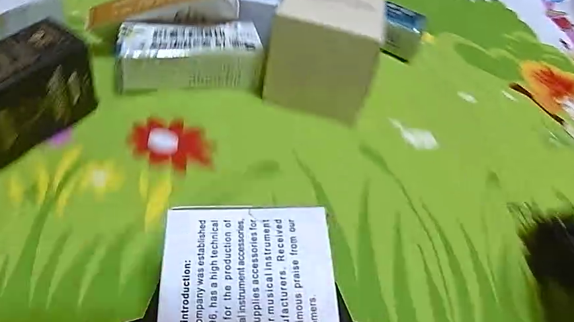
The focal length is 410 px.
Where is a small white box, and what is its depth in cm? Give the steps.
Position in the image: (248, 288)
Edges: (159, 289), (336, 289)
Span in the image = 336 - 159 = 177 px
Physical span ~ 4.0 cm
Distance from the camera = focal length * physical span / span in the image = 410 * 4.0 / 177 = 9.3 cm
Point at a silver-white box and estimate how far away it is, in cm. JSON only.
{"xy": [186, 63], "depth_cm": 19.1}
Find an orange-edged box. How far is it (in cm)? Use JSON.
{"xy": [163, 0], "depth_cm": 19.3}
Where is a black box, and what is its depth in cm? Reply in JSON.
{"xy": [1, 103], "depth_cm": 13.7}
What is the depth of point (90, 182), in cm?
15.8
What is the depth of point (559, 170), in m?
0.20
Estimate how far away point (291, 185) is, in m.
0.17
